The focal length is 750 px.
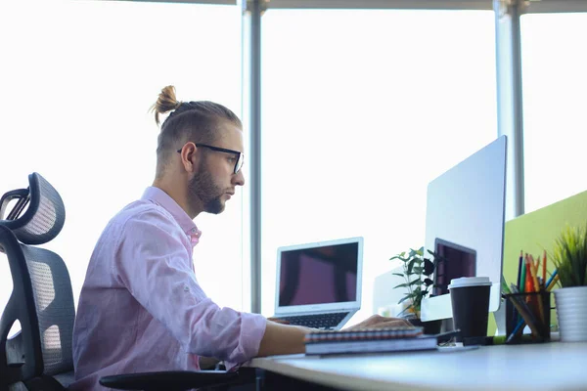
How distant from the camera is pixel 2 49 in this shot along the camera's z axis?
3.99 m

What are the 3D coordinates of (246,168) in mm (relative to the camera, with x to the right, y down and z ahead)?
(-261, -148, 4125)

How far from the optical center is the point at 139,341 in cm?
167

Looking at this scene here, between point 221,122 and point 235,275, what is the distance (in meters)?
2.11

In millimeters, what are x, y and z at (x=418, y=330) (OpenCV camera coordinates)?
(196, 213, 1180)

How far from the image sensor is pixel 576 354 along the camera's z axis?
38.2 inches

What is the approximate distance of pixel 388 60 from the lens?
4395 millimetres

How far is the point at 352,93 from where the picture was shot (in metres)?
4.33

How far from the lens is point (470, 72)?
4.43 meters

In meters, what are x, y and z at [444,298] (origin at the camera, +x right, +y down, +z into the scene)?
(0.38, 0.26, 1.87)

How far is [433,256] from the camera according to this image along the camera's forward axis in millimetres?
2066

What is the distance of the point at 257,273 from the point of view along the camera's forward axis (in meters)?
4.06

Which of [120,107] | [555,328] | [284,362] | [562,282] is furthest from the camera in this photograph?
[120,107]

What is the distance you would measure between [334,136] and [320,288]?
4.38ft

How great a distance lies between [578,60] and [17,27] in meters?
3.18

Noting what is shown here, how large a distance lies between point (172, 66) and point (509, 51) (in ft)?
6.39

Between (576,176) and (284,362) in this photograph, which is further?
(576,176)

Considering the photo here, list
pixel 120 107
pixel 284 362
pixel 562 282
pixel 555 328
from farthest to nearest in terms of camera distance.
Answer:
1. pixel 120 107
2. pixel 555 328
3. pixel 562 282
4. pixel 284 362

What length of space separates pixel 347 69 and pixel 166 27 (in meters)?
1.06

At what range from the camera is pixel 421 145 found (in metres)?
4.30

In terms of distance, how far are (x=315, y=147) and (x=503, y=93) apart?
1163 millimetres

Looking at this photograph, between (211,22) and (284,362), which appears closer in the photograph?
(284,362)

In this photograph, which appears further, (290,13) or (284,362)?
(290,13)
